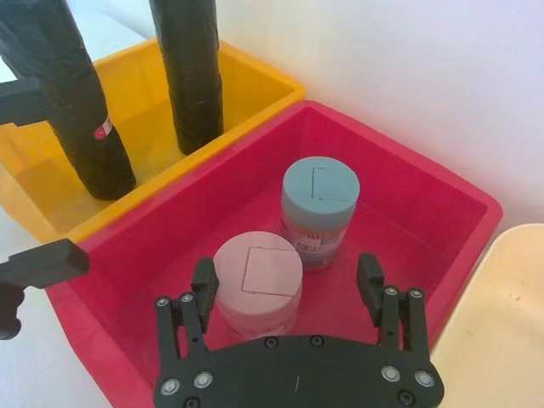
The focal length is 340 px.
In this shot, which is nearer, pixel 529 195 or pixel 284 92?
pixel 529 195

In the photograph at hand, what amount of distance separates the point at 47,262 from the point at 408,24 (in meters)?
0.260

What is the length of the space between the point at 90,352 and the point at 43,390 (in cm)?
8.9

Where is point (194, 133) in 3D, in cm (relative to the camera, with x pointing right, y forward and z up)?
(-7.3, 30.5, 6.4)

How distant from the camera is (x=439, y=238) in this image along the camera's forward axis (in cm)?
26.5

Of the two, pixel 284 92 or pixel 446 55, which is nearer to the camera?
pixel 446 55

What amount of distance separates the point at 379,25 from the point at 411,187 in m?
0.127

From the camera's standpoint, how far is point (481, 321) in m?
0.232

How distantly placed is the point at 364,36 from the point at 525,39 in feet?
0.364

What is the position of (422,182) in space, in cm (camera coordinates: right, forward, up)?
(11.2, 25.1, 1.6)

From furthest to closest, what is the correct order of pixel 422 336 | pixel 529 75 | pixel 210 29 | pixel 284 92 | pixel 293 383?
pixel 284 92 > pixel 210 29 > pixel 529 75 > pixel 422 336 > pixel 293 383

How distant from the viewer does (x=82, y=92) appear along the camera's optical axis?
21.9 cm

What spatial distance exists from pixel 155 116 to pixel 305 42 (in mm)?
174

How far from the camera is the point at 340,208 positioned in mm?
189

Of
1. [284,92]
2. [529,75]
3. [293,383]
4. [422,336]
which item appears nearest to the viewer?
[293,383]

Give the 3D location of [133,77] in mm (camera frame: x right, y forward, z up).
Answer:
(-146, 345, 131)

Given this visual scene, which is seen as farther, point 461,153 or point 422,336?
point 461,153

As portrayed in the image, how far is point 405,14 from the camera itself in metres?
0.236

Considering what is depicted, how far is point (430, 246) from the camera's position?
10.58 inches

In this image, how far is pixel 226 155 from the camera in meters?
0.245

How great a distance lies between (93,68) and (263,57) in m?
0.179

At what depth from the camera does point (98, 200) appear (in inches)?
11.36

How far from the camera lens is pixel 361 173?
11.26 inches
